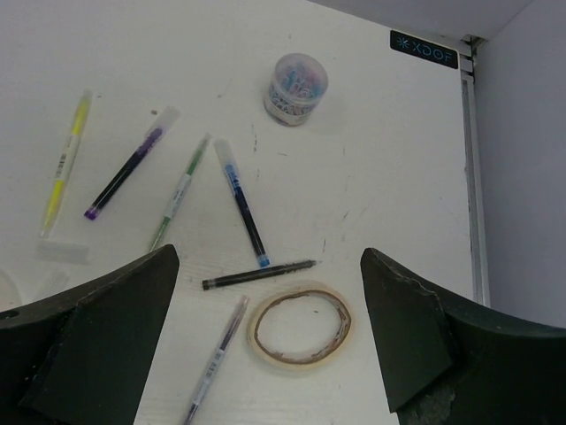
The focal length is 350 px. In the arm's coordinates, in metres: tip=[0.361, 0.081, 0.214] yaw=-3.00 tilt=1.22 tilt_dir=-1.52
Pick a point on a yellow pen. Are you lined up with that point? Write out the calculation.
Yellow pen: pixel (72, 146)
Spot straight below the gripper: (230, 298)
Error right in the image: about -0.162 m
Error up in the image: about 0.139 m
Image right, in the arm's axes = (cos(yaw), sin(yaw)) = (cos(-3.00), sin(-3.00)) = (-0.990, -0.141)
Image up, in the arm's axes = (-sin(yaw), cos(yaw)) = (0.141, -0.990)
Move = error right * image right + error up * image up = -0.162 * (-0.990, -0.141) + 0.139 * (0.141, -0.990) = (0.180, -0.115) m
Goal = tip + move = (0.361, 0.081) + (0.180, -0.115) = (0.541, -0.034) m
Distance to move = sqrt(0.180^2 + (-0.115)^2) = 0.214 m
Lined up (within 0.02 m)? 0.214 >= 0.02, so no
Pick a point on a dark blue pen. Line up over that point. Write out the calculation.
Dark blue pen: pixel (223, 148)
Spot straight below the gripper: (230, 298)
Error right in the image: about -0.016 m
Error up in the image: about 0.156 m
Image right, in the arm's axes = (cos(yaw), sin(yaw)) = (cos(-3.00), sin(-3.00)) = (-0.990, -0.141)
Image up, in the arm's axes = (-sin(yaw), cos(yaw)) = (0.141, -0.990)
Move = error right * image right + error up * image up = -0.016 * (-0.990, -0.141) + 0.156 * (0.141, -0.990) = (0.038, -0.152) m
Goal = tip + move = (0.361, 0.081) + (0.038, -0.152) = (0.399, -0.071) m
Distance to move = sqrt(0.038^2 + (-0.152)^2) = 0.157 m
Already lined up (within 0.02 m)? 0.157 >= 0.02, so no
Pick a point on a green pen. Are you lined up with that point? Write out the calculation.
Green pen: pixel (183, 185)
Spot straight below the gripper: (230, 298)
Error right in the image: about -0.052 m
Error up in the image: about 0.106 m
Image right, in the arm's axes = (cos(yaw), sin(yaw)) = (cos(-3.00), sin(-3.00)) = (-0.990, -0.141)
Image up, in the arm's axes = (-sin(yaw), cos(yaw)) = (0.141, -0.990)
Move = error right * image right + error up * image up = -0.052 * (-0.990, -0.141) + 0.106 * (0.141, -0.990) = (0.066, -0.098) m
Goal = tip + move = (0.361, 0.081) + (0.066, -0.098) = (0.427, -0.017) m
Distance to move = sqrt(0.066^2 + (-0.098)^2) = 0.118 m
Lined up (within 0.02 m)? 0.118 >= 0.02, so no
